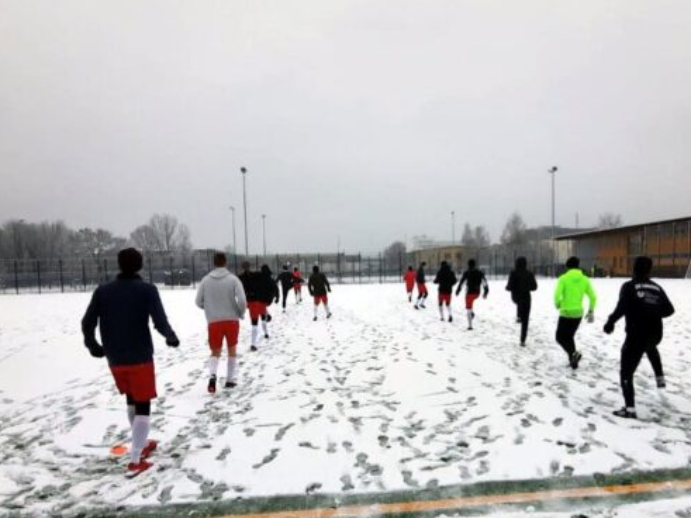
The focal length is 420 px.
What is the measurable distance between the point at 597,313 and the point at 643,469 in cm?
1175

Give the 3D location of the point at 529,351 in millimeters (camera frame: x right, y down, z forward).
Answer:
(3790, 1911, 8306)

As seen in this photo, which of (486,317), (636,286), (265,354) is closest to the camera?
(636,286)

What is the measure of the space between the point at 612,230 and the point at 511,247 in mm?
12862

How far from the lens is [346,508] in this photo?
3131 millimetres

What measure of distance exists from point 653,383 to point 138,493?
6769 millimetres

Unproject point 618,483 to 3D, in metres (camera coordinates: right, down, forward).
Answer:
(2.29, 1.88, 3.29)

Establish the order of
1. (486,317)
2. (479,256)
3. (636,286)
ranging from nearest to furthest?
(636,286) → (486,317) → (479,256)

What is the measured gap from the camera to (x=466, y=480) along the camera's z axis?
11.3 feet

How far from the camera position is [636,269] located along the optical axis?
16.6 ft

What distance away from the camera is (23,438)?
15.8 ft

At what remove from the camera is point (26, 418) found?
5.44 metres

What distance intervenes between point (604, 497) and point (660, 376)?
311 centimetres

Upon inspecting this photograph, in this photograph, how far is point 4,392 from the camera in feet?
21.9

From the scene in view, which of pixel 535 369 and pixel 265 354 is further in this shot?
pixel 265 354

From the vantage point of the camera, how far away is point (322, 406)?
5.46 meters

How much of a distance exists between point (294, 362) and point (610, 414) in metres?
5.23

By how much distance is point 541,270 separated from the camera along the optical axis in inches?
1856

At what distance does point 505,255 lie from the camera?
5110 centimetres

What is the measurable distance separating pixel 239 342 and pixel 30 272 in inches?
1477

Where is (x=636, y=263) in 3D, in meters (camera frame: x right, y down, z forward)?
(3.53, 0.07, 4.89)

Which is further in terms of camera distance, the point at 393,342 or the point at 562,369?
the point at 393,342

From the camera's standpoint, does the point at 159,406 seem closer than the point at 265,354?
Yes
